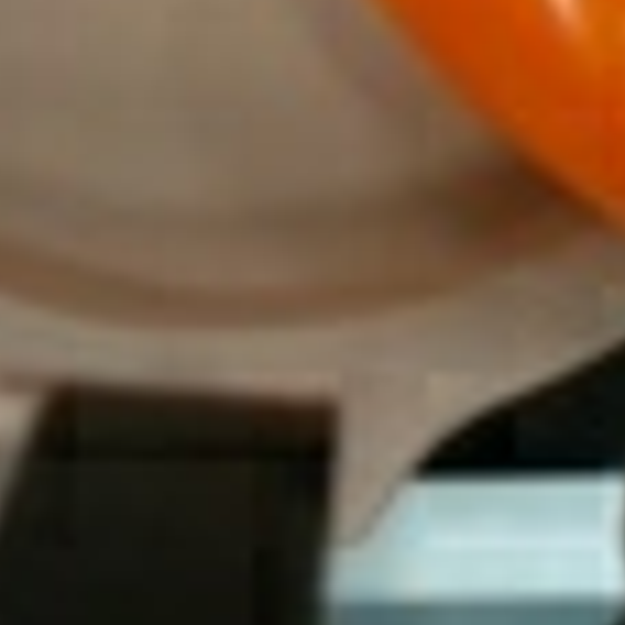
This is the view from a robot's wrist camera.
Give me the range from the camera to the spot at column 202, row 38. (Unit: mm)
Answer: 142
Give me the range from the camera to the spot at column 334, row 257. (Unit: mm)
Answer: 149
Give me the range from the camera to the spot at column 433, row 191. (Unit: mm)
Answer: 147
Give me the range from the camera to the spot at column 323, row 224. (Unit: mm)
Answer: 148
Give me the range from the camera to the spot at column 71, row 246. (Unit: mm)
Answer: 147
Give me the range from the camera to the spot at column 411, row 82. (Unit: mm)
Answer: 144
